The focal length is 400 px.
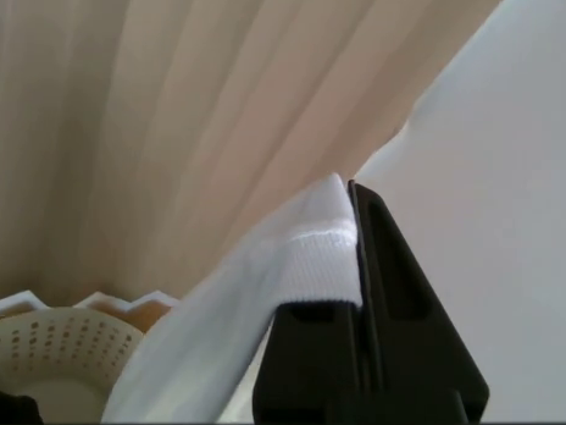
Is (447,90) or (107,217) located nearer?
(447,90)

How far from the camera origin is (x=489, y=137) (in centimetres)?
72.3

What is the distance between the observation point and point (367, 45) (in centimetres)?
73.9

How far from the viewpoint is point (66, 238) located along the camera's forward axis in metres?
1.03

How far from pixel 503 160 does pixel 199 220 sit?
2.455 feet

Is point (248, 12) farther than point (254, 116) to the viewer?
No

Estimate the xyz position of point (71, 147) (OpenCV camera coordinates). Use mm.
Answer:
(-425, -131, 831)

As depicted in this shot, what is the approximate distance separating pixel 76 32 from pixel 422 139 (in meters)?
0.69

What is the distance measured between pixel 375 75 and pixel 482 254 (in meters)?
0.41

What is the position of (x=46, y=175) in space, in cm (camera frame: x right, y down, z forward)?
(-50.7, -8.0, 89.3)

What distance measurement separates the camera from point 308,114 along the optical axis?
855 millimetres

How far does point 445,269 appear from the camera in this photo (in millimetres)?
764

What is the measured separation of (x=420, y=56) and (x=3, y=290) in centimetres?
125.3

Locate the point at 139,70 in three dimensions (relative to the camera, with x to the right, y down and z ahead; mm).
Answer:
(-246, -246, 706)

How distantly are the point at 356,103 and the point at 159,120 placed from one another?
1.346 ft

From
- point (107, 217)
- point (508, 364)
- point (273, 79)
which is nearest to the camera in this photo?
point (508, 364)

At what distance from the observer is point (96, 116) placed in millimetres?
765

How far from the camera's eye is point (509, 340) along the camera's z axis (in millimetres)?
634

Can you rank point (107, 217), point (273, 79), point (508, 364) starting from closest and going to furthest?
point (508, 364) → point (273, 79) → point (107, 217)

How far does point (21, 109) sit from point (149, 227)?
421mm

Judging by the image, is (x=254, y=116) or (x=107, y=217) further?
(x=107, y=217)

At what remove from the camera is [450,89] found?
818 mm

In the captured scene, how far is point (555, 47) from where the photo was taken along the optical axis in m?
0.64
